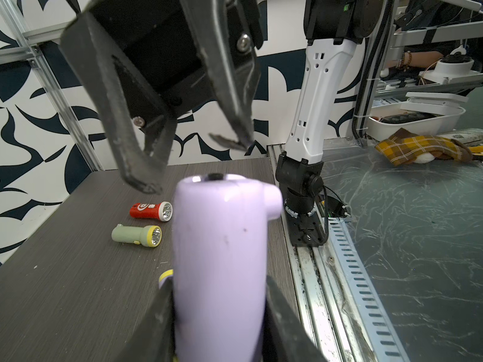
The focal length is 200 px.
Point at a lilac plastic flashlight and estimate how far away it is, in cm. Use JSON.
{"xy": [224, 206], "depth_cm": 6.3}
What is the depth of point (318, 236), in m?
0.428
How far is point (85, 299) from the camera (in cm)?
41.3
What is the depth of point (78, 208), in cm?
66.1
